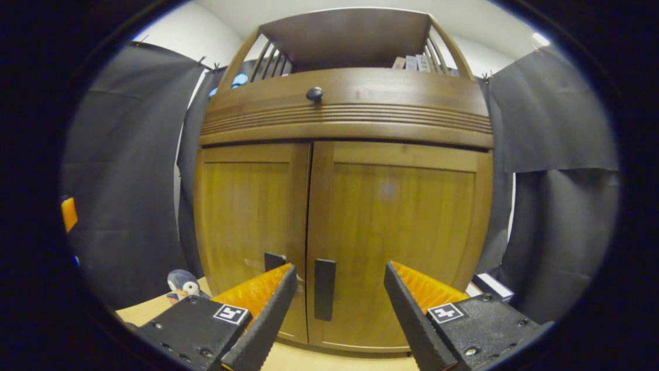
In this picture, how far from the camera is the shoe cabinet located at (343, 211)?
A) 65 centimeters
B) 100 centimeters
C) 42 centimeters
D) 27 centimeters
D)
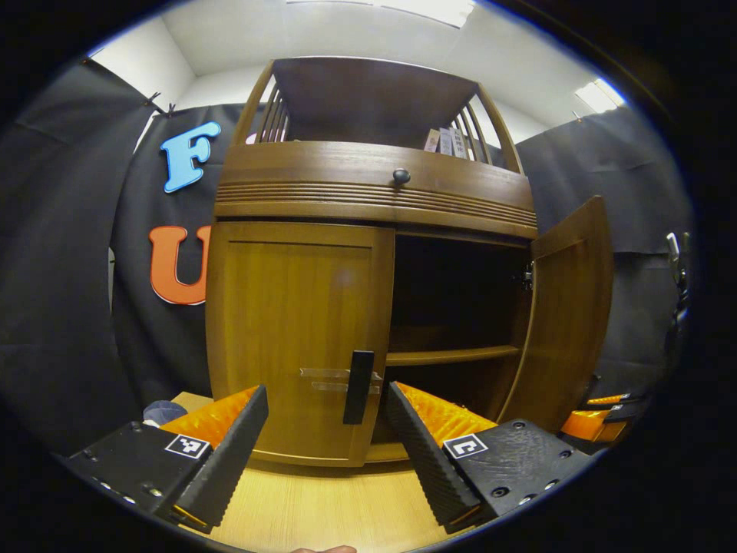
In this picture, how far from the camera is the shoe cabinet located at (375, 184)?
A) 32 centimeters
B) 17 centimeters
A)
